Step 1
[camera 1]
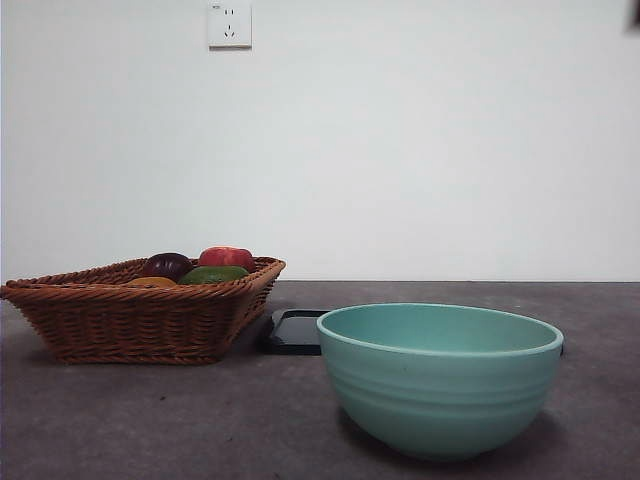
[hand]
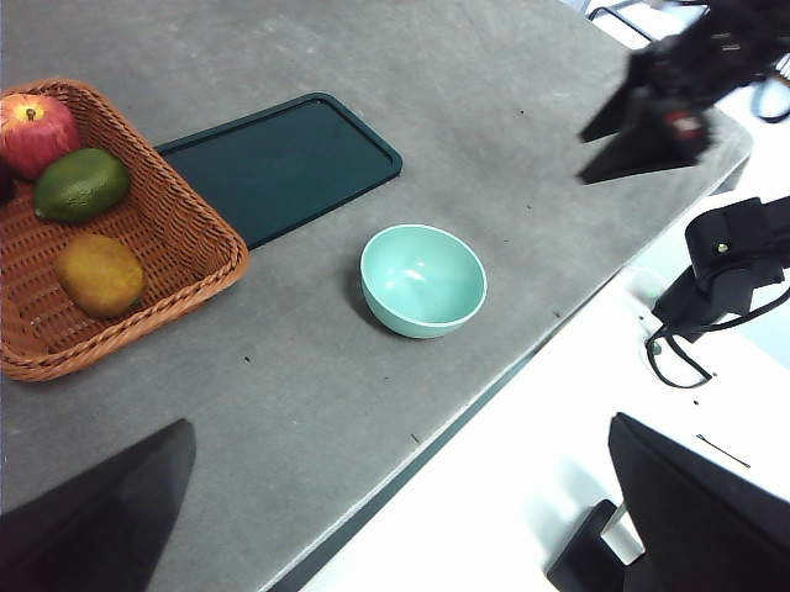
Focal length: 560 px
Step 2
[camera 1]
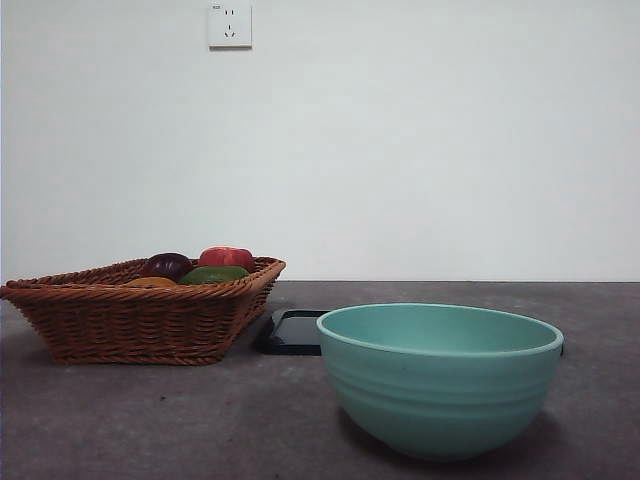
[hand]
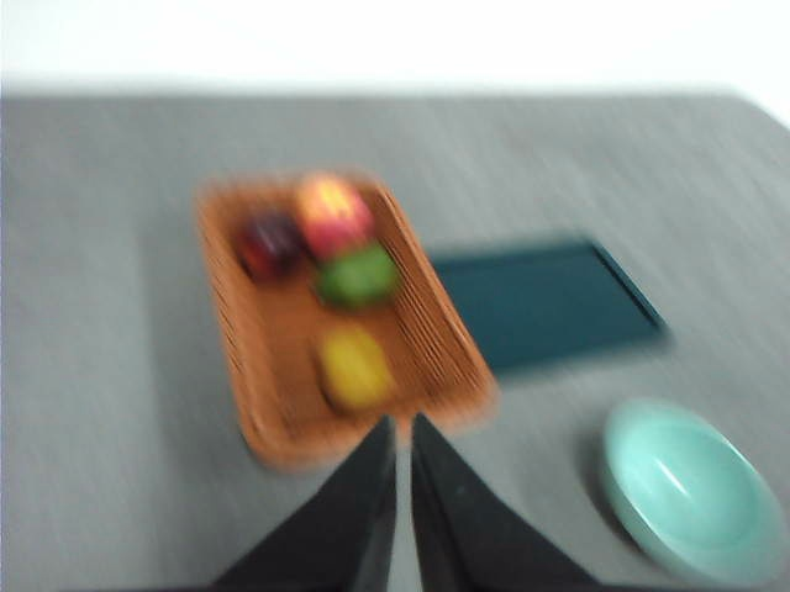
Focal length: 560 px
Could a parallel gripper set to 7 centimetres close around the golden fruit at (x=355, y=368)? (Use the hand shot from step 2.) Yes
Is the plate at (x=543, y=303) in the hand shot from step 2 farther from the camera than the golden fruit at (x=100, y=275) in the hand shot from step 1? Yes
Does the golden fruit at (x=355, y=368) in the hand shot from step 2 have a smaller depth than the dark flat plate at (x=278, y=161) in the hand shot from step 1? Yes
